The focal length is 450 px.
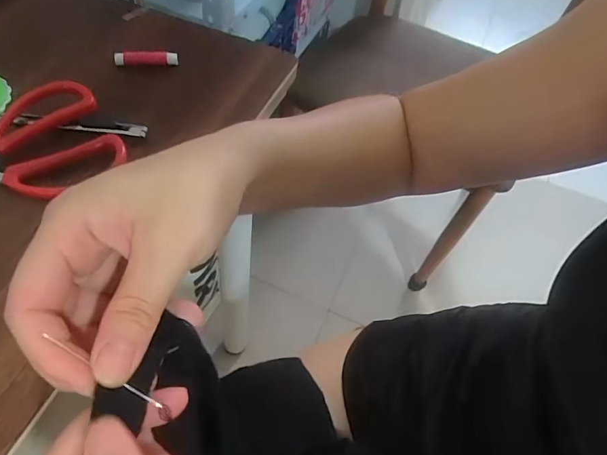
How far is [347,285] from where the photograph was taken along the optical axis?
1.09 m

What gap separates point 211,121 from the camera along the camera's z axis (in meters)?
0.43

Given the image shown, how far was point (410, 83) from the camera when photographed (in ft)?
4.02

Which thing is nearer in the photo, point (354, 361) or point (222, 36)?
point (222, 36)

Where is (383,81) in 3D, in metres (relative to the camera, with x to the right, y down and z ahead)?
(0.206, -0.381, 1.171)

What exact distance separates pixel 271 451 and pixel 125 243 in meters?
0.26

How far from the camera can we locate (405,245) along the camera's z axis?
1.08 m

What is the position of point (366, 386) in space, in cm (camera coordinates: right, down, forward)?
(6.1, 15.7, 46.1)

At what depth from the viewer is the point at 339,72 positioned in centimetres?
107.1

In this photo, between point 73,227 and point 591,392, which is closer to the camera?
point 73,227

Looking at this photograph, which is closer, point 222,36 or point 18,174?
point 18,174

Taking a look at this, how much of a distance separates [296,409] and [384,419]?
0.301 feet

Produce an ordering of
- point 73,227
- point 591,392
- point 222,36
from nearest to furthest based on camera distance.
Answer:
1. point 73,227
2. point 591,392
3. point 222,36

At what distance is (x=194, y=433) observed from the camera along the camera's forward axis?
0.34 meters

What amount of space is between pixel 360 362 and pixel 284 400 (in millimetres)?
113

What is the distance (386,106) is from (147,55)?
22.7 centimetres

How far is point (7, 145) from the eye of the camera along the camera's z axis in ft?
1.07

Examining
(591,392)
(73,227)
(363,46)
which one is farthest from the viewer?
(363,46)

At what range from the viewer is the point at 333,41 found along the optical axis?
3.326ft

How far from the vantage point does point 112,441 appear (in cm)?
14.0

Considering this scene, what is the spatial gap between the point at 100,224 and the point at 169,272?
3.3 cm

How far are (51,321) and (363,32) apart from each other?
102.4cm

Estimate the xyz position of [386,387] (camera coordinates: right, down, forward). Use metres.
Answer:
(0.080, 0.156, 0.457)
